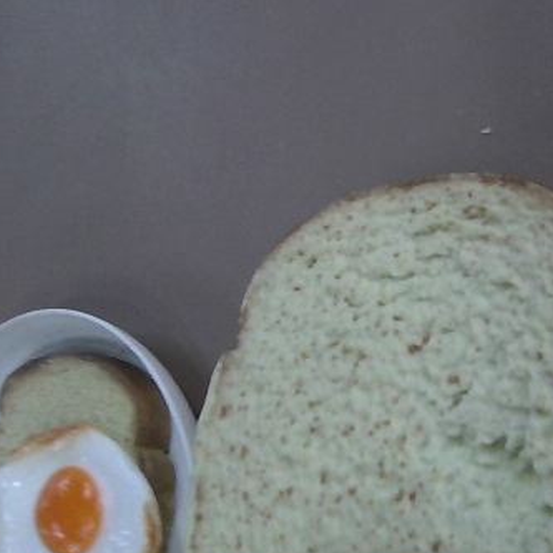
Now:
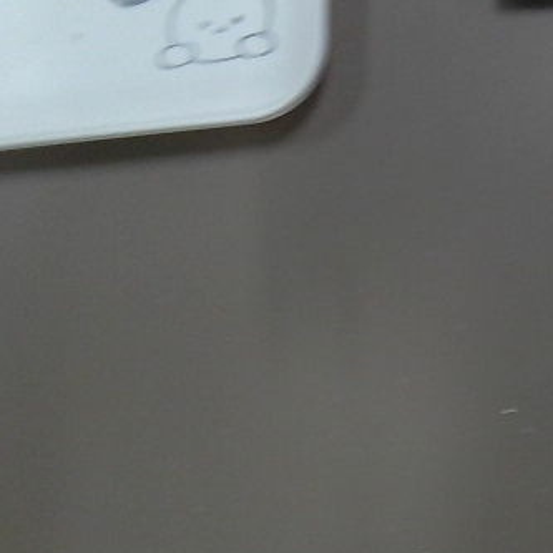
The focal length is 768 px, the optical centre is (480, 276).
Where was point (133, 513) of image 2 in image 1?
[217, 169]
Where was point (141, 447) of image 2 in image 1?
[220, 109]
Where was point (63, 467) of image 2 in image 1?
[159, 145]
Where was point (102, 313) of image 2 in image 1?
[180, 3]
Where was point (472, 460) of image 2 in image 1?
[519, 29]
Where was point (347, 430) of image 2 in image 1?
[397, 38]
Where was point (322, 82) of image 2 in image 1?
out of view
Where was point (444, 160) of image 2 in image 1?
out of view
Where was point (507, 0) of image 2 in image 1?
out of view
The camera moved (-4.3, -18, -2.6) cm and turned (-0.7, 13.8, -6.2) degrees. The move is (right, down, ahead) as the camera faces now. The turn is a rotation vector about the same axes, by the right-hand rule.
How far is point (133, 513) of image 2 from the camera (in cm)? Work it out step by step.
Match in image 1: (217, 169)
Lens distortion: small
With the camera's turn undone = (217, 169) rotated by (0.7, -13.8, 6.2) degrees = (3, 104)
Parallax in y = 104 - 513 = -409 px
Pixels from centre = 104 - 276 = -172 px
Depth = (focal length * move down - pixels from centre * move ahead) / parallax = (768 * (-18) - (-172) * (-2.6)) / (-409) = (-13824 - 447.2) / (-409) = -14271.2 / (-409) = 34.9 cm
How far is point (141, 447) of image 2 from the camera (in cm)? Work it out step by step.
Match in image 1: (220, 109)
Lens distortion: small
With the camera's turn undone = (220, 109) rotated by (0.7, -13.8, 6.2) degrees = (14, 37)
Parallax in y = 37 - 447 = -410 px
Pixels from centre = 37 - 276 = -239 px
Depth = (focal length * move down - pixels from centre * move ahead) / parallax = (768 * (-18) - (-239) * (-2.6)) / (-410) = (-13824 - 621.4) / (-410) = -14445.4 / (-410) = 35.2 cm
